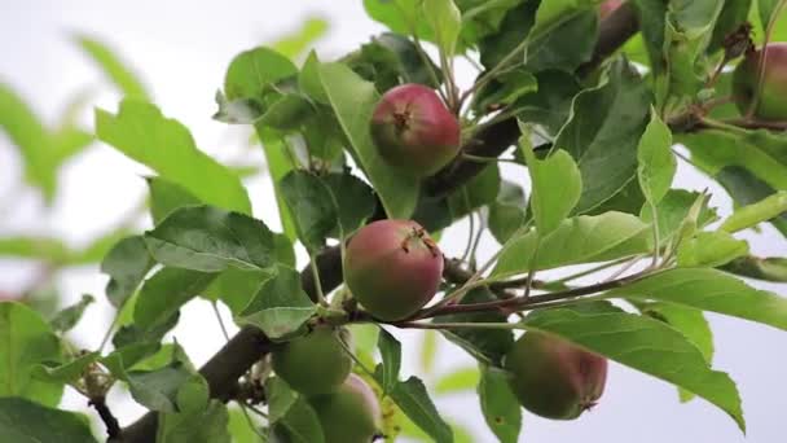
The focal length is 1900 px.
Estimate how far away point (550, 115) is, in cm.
74.1
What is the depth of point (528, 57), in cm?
75.6
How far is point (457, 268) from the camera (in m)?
0.744
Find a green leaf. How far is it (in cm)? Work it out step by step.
Pixel: (642, 350)
Opposite edges: (541, 311), (738, 397)
Size in pixels = √((738 - 541)² + (397 - 311)²) = 215 px
Physical size ≈ 7.4 cm
Distance = focal length · physical size / size in pixels = 1900 · 7.4 / 215 = 65.4 cm
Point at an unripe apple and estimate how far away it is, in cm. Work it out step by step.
Pixel: (554, 376)
Opposite edges: (505, 358), (601, 394)
Size in pixels = √((601 - 505)² + (394 - 358)²) = 103 px
Physical size ≈ 3.9 cm
Distance = focal length · physical size / size in pixels = 1900 · 3.9 / 103 = 71.9 cm
